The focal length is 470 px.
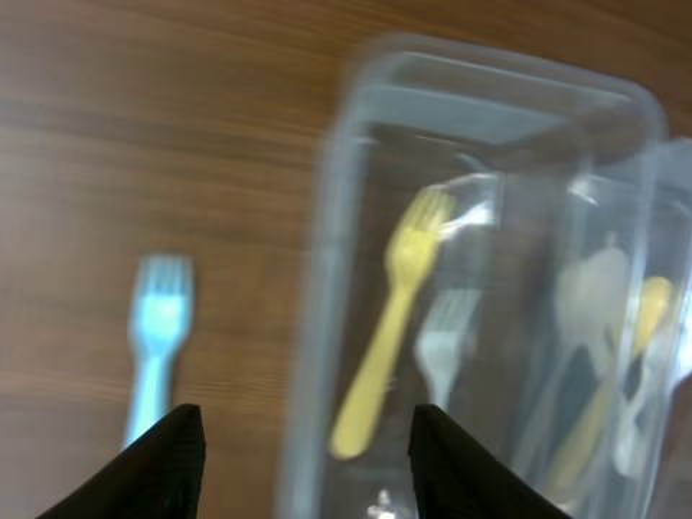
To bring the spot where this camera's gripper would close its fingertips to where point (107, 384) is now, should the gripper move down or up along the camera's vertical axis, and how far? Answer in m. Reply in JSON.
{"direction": "down", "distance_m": 0.033}

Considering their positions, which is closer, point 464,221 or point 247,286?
point 247,286

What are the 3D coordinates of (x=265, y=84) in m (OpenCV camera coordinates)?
(-0.043, -0.094, 0.249)

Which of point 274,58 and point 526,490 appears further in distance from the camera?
point 274,58

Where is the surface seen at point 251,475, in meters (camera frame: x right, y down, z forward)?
(-0.055, 0.124, 0.265)

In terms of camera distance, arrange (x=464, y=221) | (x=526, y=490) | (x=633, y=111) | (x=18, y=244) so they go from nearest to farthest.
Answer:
(x=526, y=490), (x=18, y=244), (x=464, y=221), (x=633, y=111)

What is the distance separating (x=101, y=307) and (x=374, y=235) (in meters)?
0.15

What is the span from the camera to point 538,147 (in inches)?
11.47

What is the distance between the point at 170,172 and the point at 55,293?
8.6 centimetres

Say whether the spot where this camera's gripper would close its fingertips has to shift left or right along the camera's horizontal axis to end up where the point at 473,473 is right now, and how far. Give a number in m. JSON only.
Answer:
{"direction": "right", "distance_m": 0.025}

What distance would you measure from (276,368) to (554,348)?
0.18m

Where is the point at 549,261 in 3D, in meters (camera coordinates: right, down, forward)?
(0.126, 0.001, 0.300)

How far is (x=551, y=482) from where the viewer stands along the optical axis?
1.032 feet

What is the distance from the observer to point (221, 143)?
0.24 m

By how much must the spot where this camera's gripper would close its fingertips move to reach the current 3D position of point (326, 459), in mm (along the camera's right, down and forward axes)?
(-4, 84, 180)

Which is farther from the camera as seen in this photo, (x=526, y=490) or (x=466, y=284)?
(x=466, y=284)

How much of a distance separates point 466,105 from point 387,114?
0.160ft

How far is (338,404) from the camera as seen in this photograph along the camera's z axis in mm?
274

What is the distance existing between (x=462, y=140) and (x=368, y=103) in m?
0.06

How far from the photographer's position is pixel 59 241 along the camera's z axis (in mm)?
229

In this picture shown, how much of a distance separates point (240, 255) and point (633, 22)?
0.924 feet

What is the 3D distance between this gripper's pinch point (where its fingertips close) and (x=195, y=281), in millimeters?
171

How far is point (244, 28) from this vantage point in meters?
0.24

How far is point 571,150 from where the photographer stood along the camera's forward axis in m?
0.30

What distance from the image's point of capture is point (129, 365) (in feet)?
0.80

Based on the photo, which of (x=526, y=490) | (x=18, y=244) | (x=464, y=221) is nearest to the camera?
(x=526, y=490)

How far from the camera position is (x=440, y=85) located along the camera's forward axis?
0.27 meters
